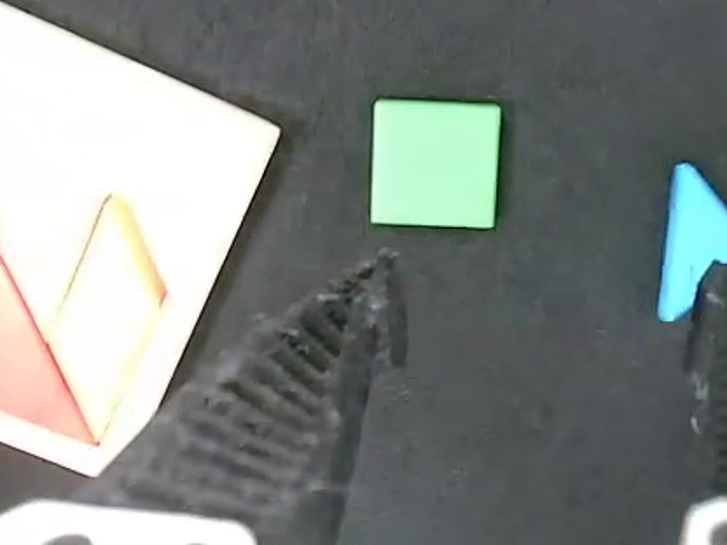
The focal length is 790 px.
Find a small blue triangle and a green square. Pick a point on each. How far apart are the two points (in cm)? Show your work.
Small blue triangle: at (694, 236), depth ≈ 23.4 cm
Green square: at (437, 166), depth ≈ 22.7 cm
Offset across the image ≈ 7.8 cm
Depth offset = 23.4 - 22.7 = 0.7 cm
Total distance = √(offset across the image² + depth offset²) = √(7.8² + 0.7²) = 7.8 cm
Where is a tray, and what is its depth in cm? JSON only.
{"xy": [170, 140], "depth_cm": 22.9}
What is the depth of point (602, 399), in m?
0.253
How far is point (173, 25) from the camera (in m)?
0.224
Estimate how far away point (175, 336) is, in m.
0.239
